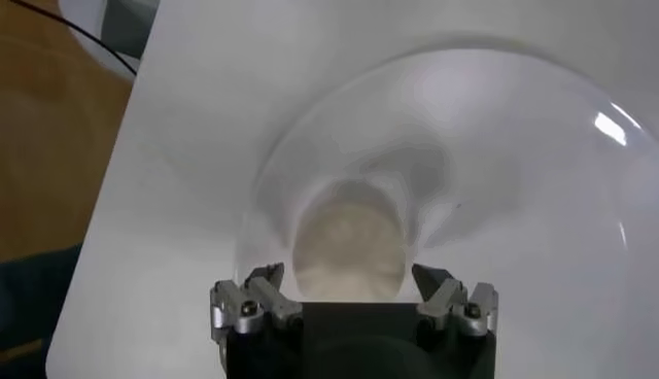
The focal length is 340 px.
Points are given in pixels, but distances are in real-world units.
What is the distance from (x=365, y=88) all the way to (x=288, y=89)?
6.2 cm

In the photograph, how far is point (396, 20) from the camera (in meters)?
0.257

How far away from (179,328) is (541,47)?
13.78 inches

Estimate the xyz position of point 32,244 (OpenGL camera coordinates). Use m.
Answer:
(-0.978, -0.166, -1.100)

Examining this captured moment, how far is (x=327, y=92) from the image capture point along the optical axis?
0.853ft

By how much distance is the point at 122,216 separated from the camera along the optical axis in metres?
0.265

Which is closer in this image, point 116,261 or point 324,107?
point 324,107

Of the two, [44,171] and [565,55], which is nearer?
[565,55]

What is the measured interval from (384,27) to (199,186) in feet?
0.613

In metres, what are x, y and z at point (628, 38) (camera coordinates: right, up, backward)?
(0.220, 0.115, -0.253)

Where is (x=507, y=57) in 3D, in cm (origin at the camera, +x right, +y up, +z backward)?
(11.7, 9.2, -22.9)

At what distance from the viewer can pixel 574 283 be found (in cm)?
24.9

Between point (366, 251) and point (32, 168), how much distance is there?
4.313 ft

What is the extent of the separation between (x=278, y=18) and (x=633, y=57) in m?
0.268

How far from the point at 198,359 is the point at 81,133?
1.128m

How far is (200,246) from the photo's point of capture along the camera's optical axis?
264mm

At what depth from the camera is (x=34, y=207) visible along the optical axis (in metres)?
1.098

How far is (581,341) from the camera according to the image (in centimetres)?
24.9

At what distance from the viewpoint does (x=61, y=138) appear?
42.90 inches

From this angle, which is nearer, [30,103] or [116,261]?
[116,261]

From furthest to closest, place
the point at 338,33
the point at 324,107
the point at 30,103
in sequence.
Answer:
1. the point at 30,103
2. the point at 338,33
3. the point at 324,107

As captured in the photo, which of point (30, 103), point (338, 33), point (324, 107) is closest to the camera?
point (324, 107)

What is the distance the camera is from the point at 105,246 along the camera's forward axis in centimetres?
26.6
